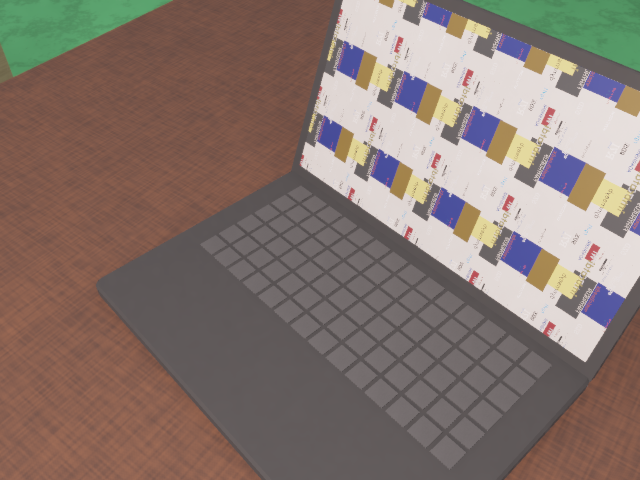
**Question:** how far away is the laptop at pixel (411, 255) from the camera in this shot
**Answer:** Approx. 0.516 m.

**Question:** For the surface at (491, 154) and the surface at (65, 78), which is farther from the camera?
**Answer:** The surface at (65, 78).

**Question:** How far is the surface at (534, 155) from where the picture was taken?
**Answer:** Approx. 0.426 m.

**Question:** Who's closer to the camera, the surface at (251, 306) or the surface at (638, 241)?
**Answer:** The surface at (638, 241).

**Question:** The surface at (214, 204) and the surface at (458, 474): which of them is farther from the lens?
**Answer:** The surface at (214, 204).

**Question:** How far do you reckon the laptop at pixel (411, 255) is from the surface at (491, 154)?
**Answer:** Approx. 0.110 m.

